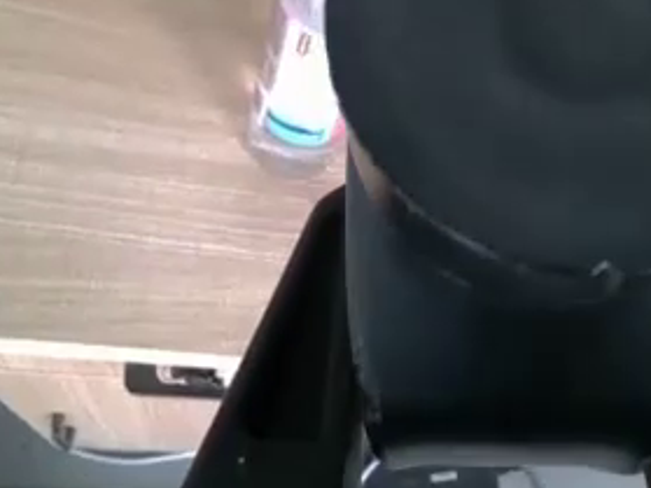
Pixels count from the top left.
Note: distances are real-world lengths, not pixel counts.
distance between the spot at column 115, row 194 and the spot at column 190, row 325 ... 8.8 cm
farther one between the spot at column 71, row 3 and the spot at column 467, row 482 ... the spot at column 467, row 482
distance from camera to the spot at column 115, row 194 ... 45.5 cm
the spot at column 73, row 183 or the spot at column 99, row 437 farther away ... the spot at column 99, row 437
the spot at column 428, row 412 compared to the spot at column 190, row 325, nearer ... the spot at column 428, row 412
